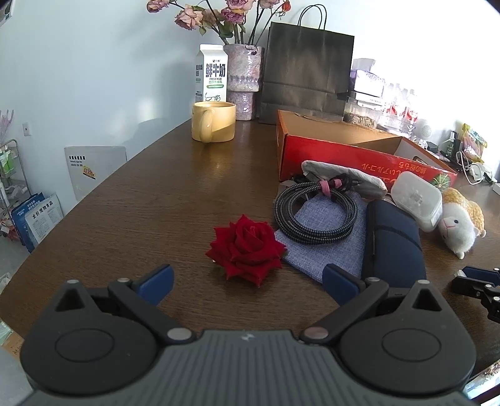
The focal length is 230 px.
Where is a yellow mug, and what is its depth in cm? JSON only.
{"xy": [212, 119], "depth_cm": 41.6}
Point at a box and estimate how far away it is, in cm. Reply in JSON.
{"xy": [211, 79], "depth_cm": 56.4}
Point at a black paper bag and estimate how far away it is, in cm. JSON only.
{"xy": [308, 62], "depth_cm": 57.0}
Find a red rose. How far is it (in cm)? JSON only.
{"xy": [247, 248], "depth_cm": 15.9}
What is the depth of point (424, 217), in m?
0.205
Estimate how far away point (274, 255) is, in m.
0.166
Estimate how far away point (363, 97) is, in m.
0.557
